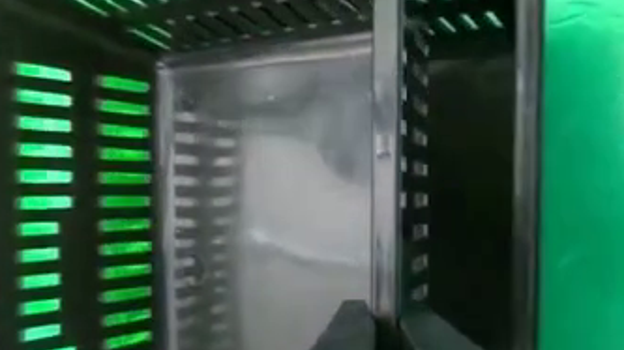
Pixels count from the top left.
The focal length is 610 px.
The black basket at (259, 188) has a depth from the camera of 6.5 inches.
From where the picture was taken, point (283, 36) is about 6.3 inches away.
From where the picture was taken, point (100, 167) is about 6.7 inches away.
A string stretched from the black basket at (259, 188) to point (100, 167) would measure 1.8 inches.
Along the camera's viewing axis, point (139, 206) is 7.0 inches out.
